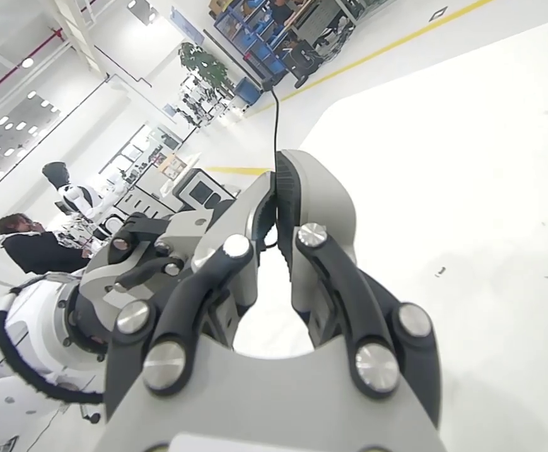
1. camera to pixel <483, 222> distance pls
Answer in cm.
27.6 cm
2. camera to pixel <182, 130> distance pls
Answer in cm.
622.7 cm
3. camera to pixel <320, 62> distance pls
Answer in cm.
350.8 cm
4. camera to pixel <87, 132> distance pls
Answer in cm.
588.5 cm
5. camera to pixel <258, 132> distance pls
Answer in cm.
382.2 cm
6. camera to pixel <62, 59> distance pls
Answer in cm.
554.0 cm
